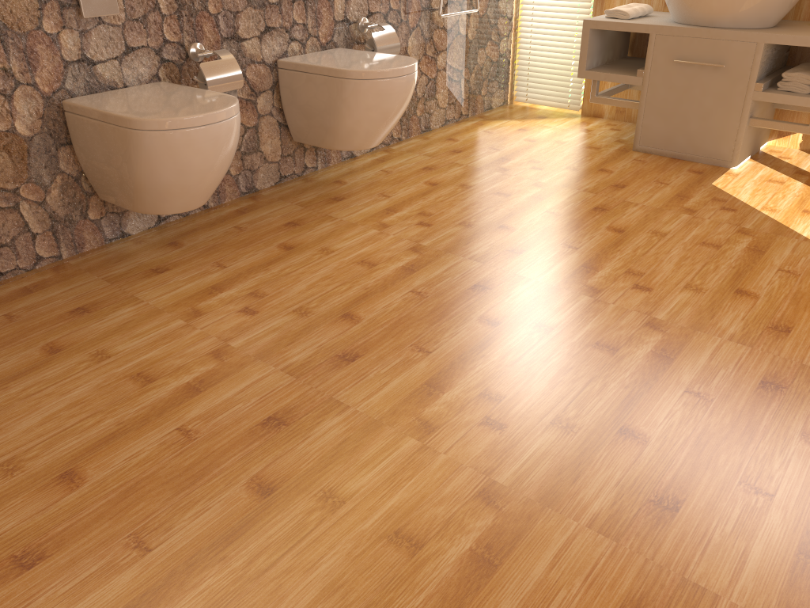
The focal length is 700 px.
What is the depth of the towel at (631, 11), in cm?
335.1
